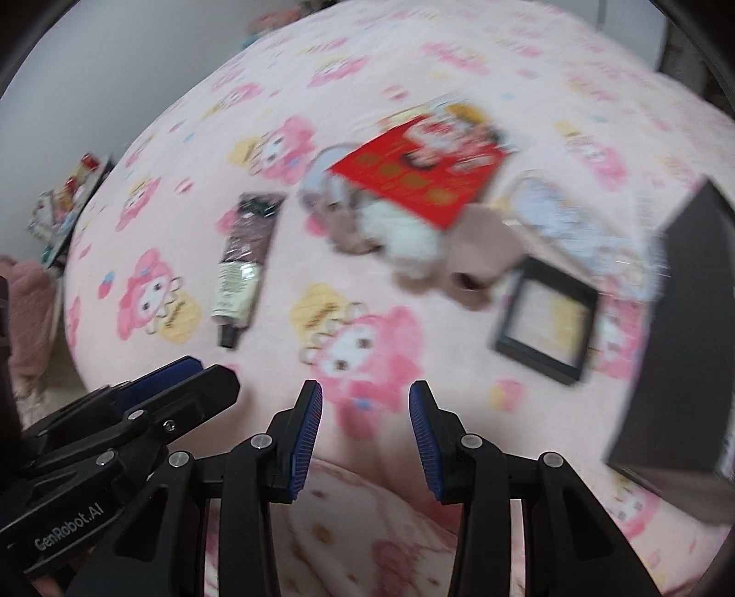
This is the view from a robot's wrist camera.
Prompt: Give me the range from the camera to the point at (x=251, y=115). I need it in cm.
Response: The camera is 27.8 cm from the point at (x=251, y=115).

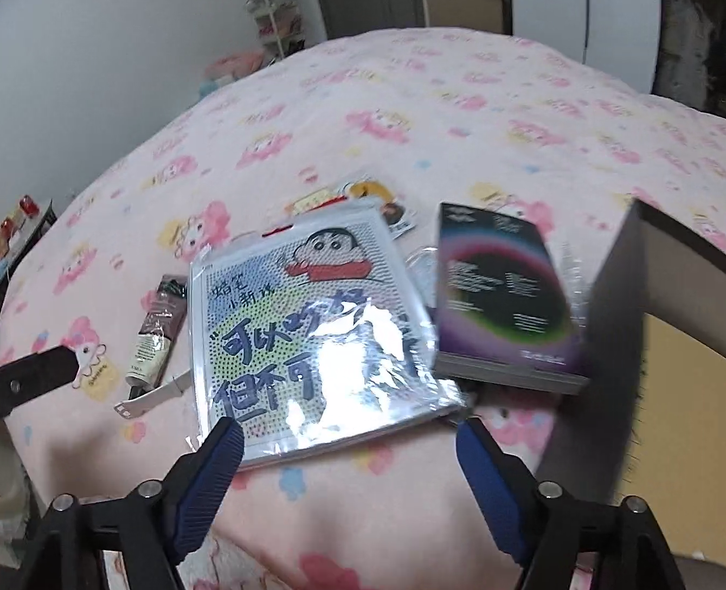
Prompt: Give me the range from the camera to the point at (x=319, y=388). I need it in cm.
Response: The camera is 20.1 cm from the point at (x=319, y=388).

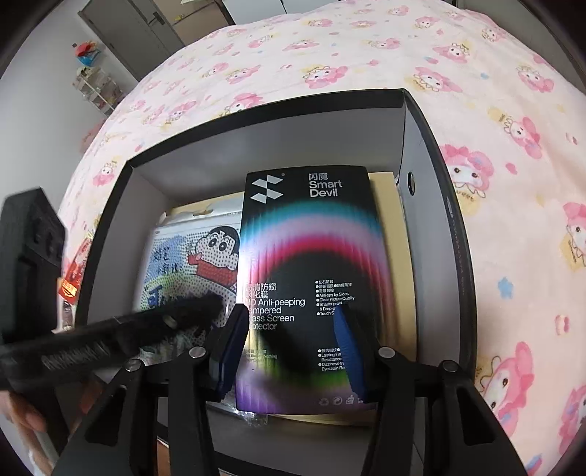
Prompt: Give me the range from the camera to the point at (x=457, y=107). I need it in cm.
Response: The camera is 19.9 cm from the point at (x=457, y=107).

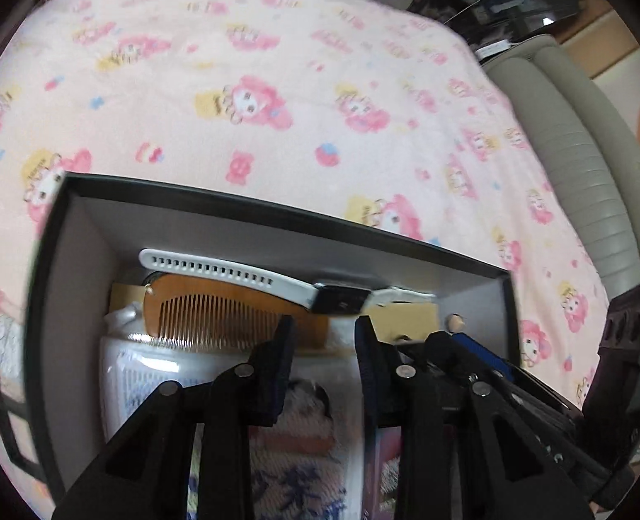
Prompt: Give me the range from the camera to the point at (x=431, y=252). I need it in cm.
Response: The camera is 14.0 cm from the point at (x=431, y=252).

